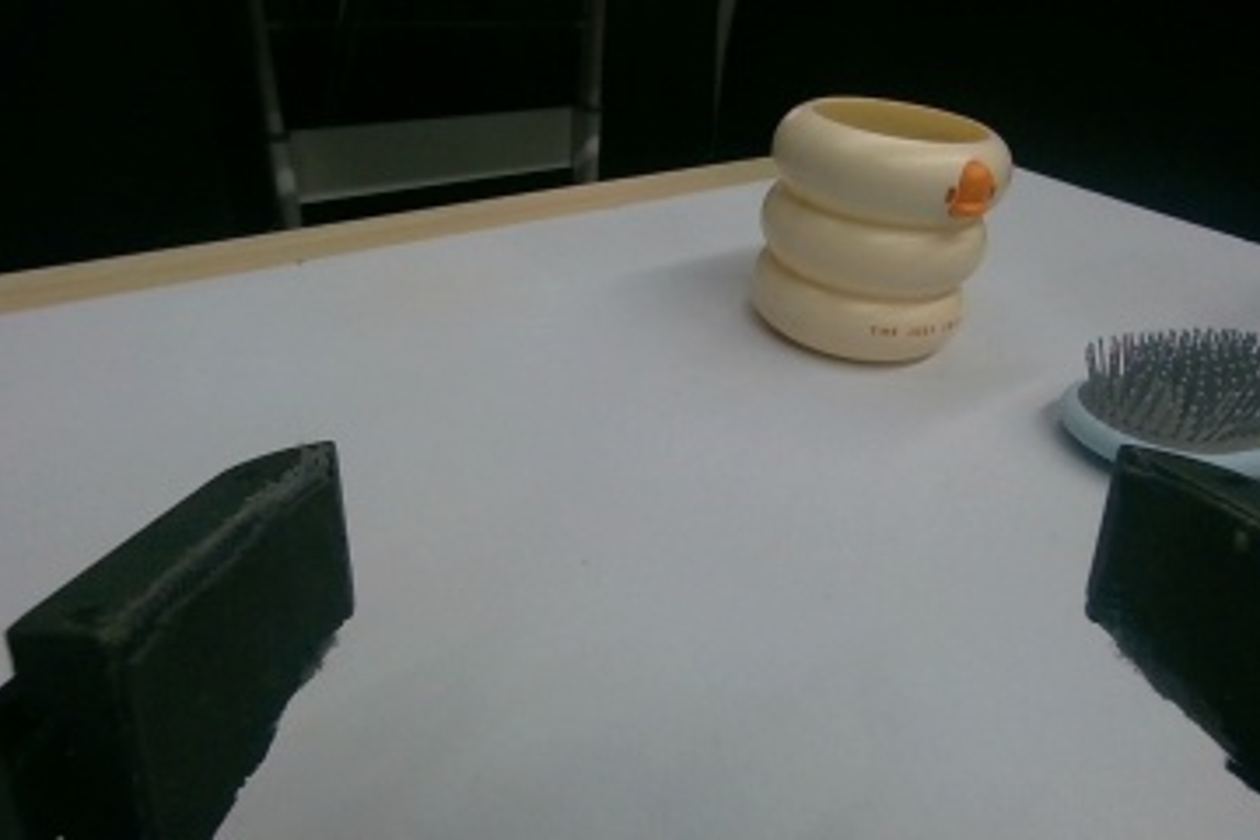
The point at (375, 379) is 0.0 centimetres above the table.
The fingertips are 10.1 centimetres off the table.
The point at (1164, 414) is 2.2 centimetres above the table.
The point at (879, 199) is 7.8 centimetres above the table.
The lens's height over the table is 17.0 centimetres.
